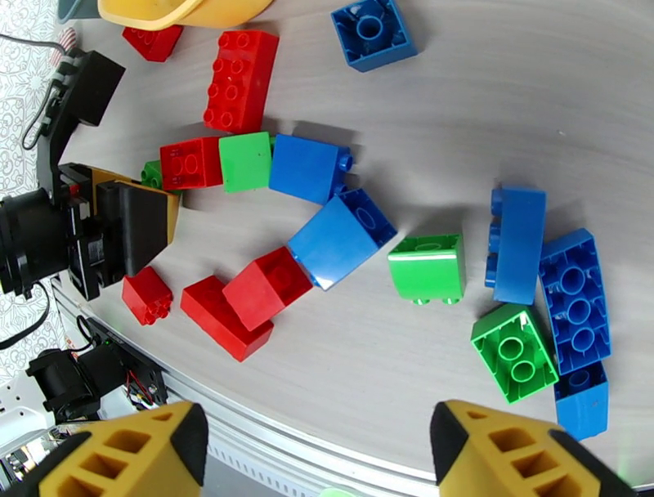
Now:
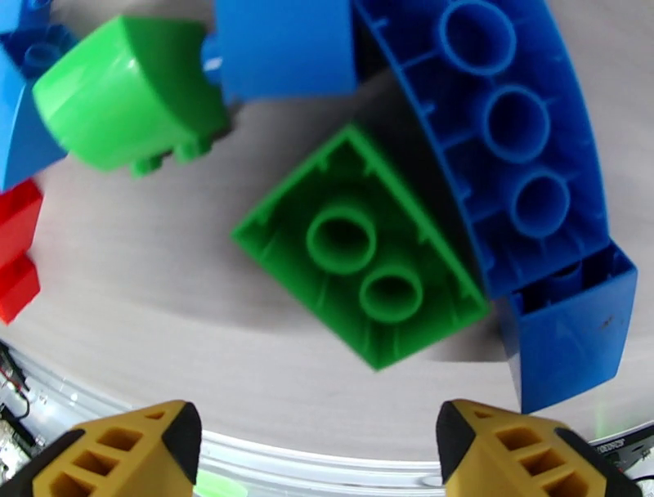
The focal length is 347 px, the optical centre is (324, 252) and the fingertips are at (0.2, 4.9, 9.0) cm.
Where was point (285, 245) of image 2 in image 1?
[488, 347]
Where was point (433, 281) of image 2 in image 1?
[539, 366]
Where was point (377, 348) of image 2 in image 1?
[510, 393]
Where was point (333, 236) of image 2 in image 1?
[505, 345]
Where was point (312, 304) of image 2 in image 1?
[493, 371]
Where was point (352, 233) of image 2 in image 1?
[515, 345]
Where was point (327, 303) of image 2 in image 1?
[497, 373]
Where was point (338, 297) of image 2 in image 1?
[500, 371]
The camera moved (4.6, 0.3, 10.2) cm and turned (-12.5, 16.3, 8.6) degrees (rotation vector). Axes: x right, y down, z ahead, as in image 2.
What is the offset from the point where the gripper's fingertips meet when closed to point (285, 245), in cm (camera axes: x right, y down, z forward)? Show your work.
In image 1: (488, 347)
Lens distortion: too large to triangulate
Depth by eye ~ 7.0 cm
Right of the camera = (x - centre x) * depth / focal length = (285 - 324) * 7.0 / 347 = -0.8 cm
Down from the camera = (y - centre y) * depth / focal length = (245 - 252) * 7.0 / 347 = -0.1 cm
From the fingertips = (right, down, depth) - fingertips = (-0.8, -0.1, 7.0) - (0.2, 4.9, 9.0) = (-1.0, -5.0, -2.0) cm
Between the fingers? no
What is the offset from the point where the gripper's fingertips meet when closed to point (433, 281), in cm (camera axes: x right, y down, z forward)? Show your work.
In image 1: (539, 366)
Lens distortion: too large to triangulate
Depth by eye ~ 7.4 cm
Right of the camera = (x - centre x) * depth / focal length = (433 - 324) * 7.4 / 347 = 2.3 cm
Down from the camera = (y - centre y) * depth / focal length = (281 - 252) * 7.4 / 347 = 0.6 cm
From the fingertips = (right, down, depth) - fingertips = (2.3, 0.6, 7.4) - (0.2, 4.9, 9.0) = (2.1, -4.3, -1.6) cm
Between the fingers? no
